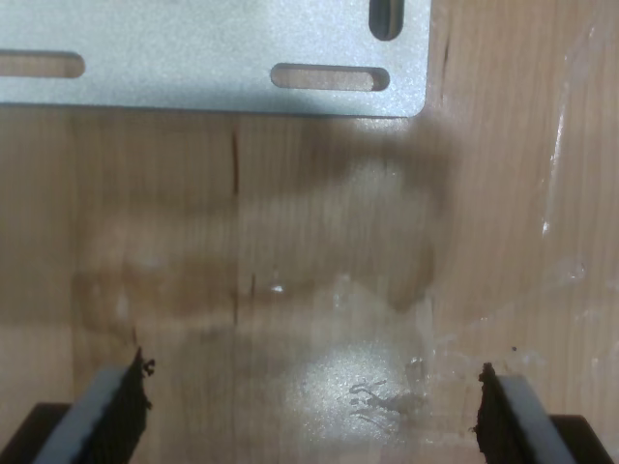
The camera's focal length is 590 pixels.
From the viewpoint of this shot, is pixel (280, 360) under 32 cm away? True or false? True.
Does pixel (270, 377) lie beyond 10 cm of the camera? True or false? True.
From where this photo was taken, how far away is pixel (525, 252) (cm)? 18.3 cm.
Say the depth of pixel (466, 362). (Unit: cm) 18.7 cm.
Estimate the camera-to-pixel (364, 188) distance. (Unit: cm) 17.2 cm.
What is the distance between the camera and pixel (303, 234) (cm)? 17.2 cm.
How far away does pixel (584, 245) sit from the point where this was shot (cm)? 18.6 cm.
